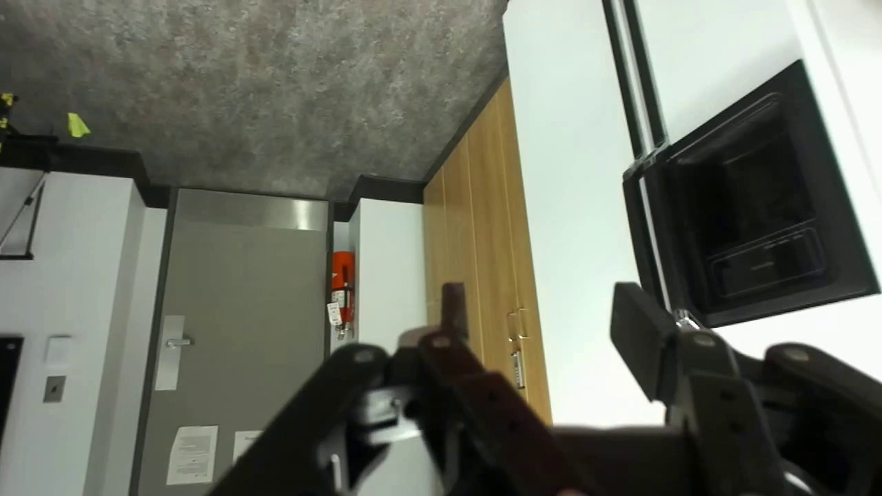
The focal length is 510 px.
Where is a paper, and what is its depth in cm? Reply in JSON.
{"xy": [193, 457], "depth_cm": 277.2}
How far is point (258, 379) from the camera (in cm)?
299.7
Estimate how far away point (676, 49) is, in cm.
96.6
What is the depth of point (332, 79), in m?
2.30
